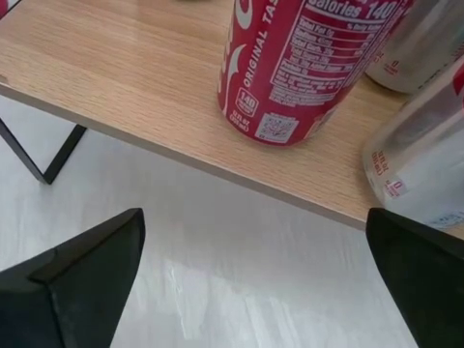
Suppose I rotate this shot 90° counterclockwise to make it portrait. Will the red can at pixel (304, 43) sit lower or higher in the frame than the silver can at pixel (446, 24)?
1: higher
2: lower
2: lower

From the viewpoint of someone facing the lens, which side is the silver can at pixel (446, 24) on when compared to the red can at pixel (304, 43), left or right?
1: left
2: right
1: left

